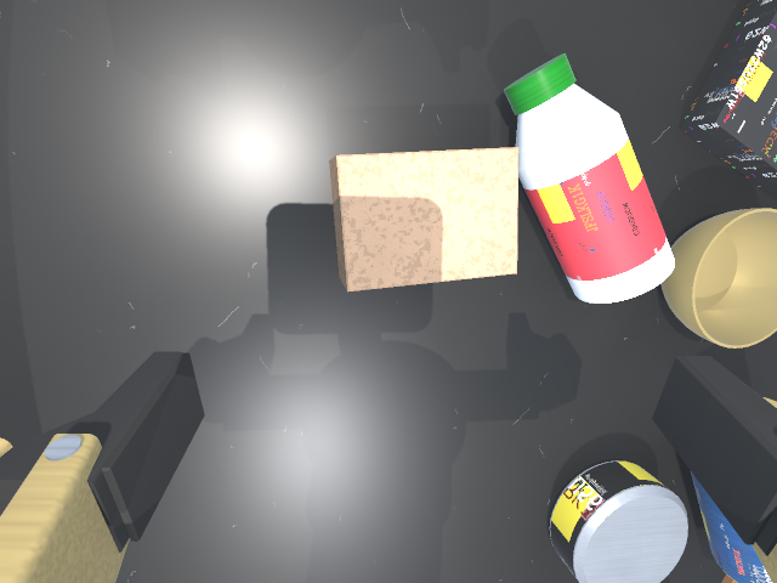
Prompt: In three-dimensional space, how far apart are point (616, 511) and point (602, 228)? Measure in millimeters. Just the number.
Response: 179

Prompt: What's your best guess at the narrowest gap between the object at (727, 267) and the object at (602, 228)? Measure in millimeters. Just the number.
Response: 20

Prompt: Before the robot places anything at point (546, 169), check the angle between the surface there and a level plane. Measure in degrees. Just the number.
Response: 57

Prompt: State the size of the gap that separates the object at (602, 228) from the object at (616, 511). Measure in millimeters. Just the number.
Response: 129

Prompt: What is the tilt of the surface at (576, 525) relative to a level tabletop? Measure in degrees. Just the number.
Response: 90

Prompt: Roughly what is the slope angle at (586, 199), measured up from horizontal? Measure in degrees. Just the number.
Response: 33

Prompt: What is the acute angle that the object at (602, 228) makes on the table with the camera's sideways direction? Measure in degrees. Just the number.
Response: 58

